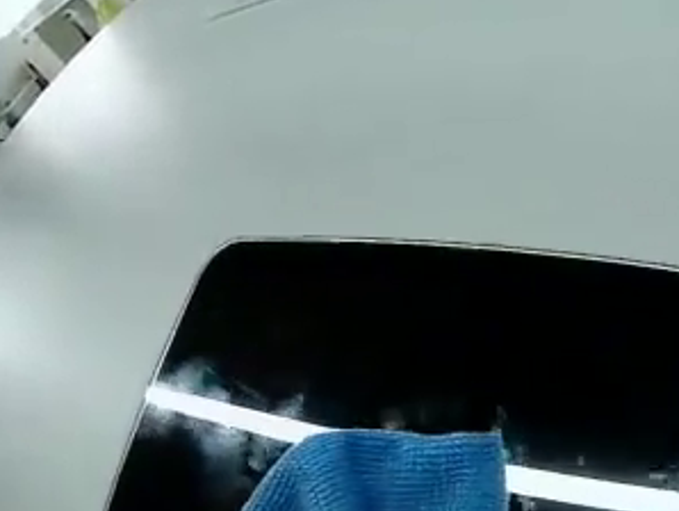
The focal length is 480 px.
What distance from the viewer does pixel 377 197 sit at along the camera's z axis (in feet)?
0.68

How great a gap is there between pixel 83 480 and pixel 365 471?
0.508 feet

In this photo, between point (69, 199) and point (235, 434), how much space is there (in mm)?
287

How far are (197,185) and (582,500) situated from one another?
24.5 cm

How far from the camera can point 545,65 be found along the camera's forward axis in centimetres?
22.6

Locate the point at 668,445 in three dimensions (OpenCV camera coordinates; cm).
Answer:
(9.5, 4.8, 10.5)

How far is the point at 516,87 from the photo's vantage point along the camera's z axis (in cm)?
22.1

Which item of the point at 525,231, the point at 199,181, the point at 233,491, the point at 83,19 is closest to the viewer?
the point at 233,491

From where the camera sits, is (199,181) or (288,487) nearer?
(288,487)

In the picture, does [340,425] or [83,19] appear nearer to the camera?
[340,425]

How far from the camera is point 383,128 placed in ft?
0.77

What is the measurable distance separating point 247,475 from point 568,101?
0.702ft

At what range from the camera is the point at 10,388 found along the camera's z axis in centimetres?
24.3

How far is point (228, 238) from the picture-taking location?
229mm

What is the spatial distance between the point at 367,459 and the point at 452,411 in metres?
0.04

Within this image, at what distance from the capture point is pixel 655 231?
150 mm

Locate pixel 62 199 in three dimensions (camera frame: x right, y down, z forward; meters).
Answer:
(-0.230, -0.058, 0.356)

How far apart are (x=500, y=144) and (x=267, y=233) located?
112 mm

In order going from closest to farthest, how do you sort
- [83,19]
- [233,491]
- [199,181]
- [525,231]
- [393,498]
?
[393,498] → [233,491] → [525,231] → [199,181] → [83,19]

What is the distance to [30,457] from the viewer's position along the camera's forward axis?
0.659ft

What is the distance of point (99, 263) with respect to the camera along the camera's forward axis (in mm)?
269

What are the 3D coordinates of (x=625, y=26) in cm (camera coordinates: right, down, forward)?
(16.9, -15.0, 23.0)

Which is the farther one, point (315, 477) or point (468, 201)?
point (468, 201)
